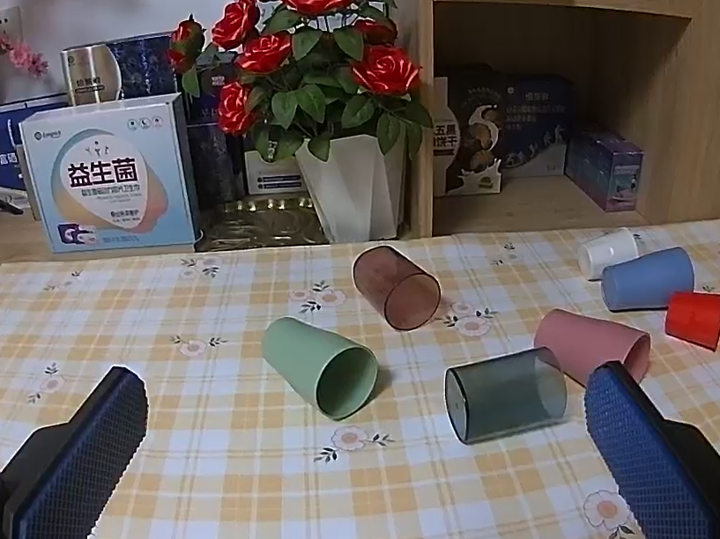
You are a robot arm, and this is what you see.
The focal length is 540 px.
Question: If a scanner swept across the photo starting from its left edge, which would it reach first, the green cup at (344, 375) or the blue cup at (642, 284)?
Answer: the green cup

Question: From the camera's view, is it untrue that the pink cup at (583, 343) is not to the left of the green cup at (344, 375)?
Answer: no

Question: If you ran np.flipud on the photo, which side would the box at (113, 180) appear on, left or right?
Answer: left

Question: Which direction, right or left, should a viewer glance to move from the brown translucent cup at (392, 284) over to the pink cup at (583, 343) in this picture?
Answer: right

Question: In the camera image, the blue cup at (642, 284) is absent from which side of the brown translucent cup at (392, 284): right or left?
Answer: left

